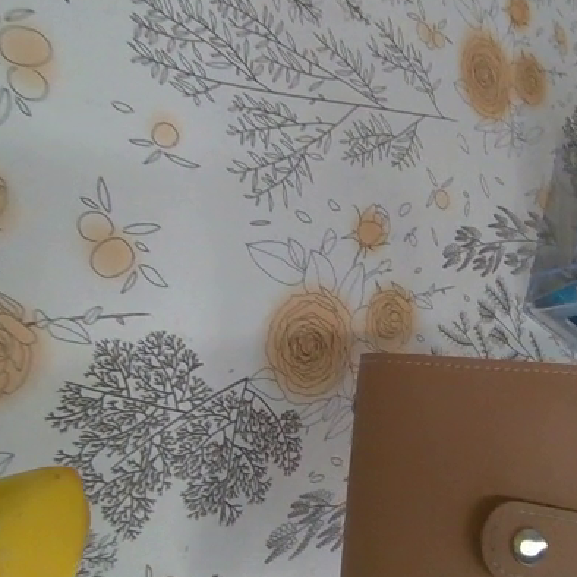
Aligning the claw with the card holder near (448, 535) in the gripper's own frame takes 2 cm to the right and 6 cm down.
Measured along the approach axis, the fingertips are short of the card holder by 4 cm.
